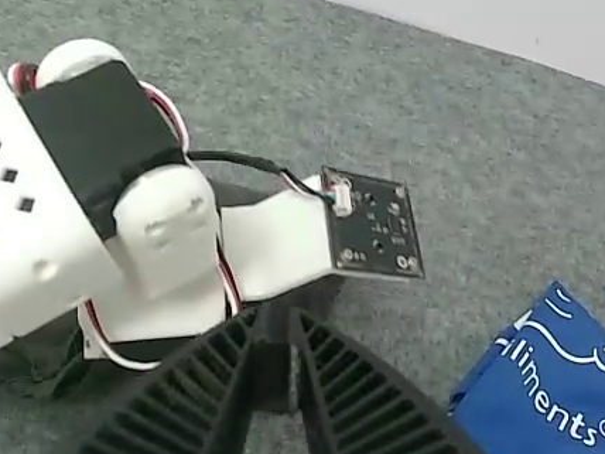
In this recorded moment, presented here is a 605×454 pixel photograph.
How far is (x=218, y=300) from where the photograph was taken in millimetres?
210

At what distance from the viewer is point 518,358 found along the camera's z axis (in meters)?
0.386

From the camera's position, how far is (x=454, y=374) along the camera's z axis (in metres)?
0.396

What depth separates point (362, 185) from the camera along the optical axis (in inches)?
8.83

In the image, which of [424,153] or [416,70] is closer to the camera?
[424,153]

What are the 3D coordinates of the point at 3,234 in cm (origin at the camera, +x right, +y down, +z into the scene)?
(-6.5, 0.1, 14.1)

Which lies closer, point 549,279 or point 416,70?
point 549,279

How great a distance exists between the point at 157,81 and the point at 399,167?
0.186 meters

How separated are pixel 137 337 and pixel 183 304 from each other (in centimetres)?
1.8

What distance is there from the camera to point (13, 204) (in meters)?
0.143

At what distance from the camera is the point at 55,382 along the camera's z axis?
312 mm

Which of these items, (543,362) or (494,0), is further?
(494,0)

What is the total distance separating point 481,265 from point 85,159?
0.355 m

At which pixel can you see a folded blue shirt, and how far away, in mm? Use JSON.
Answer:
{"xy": [583, 406], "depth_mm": 395}

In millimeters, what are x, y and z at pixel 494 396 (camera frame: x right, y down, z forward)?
(111, 99, 369)

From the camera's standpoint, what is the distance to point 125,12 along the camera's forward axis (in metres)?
0.474

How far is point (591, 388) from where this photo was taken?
0.404 meters

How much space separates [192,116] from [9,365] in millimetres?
201
